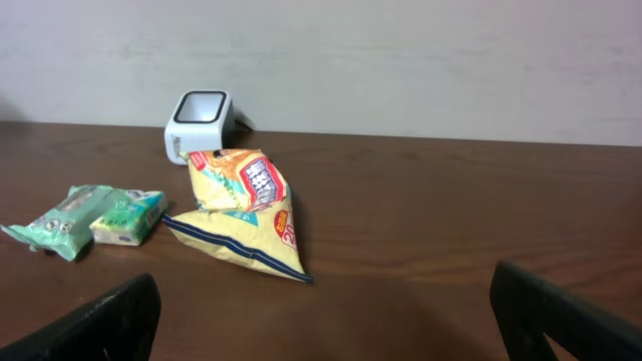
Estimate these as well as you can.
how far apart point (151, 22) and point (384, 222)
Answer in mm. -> 502 mm.
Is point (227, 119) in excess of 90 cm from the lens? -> No.
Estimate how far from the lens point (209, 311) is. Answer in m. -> 0.282 m.
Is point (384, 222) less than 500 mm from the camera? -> Yes.
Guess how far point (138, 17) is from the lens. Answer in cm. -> 54.1 cm.
